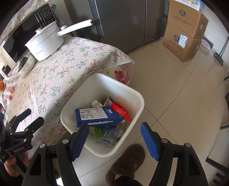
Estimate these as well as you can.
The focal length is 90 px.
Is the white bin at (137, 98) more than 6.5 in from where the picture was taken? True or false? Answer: True.
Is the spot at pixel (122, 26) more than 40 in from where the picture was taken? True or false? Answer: False.
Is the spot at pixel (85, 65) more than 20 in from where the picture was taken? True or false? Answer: False.
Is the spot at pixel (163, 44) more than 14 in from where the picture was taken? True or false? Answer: True.
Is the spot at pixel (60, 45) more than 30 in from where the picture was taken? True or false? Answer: False.
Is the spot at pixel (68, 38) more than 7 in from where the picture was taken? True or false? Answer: True.
